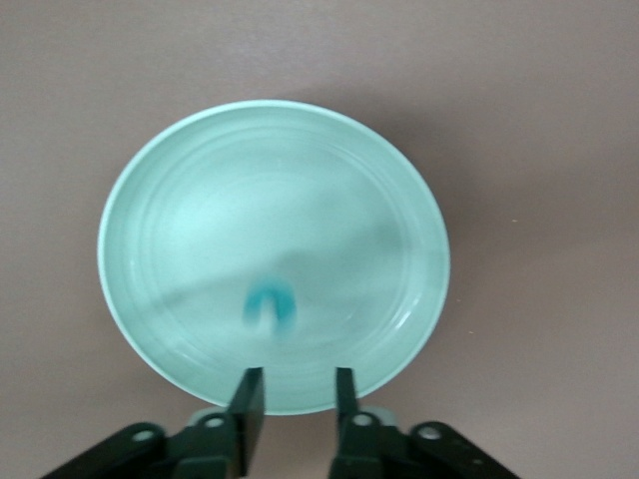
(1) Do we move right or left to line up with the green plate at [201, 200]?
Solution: Left
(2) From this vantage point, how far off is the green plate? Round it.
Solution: 0.22 metres
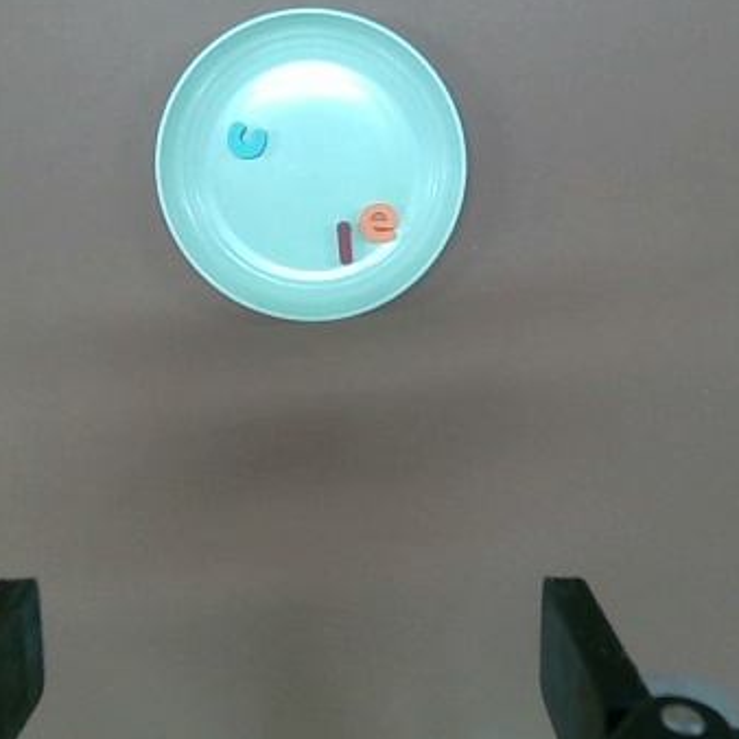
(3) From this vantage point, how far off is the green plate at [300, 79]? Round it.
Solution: 0.55 metres
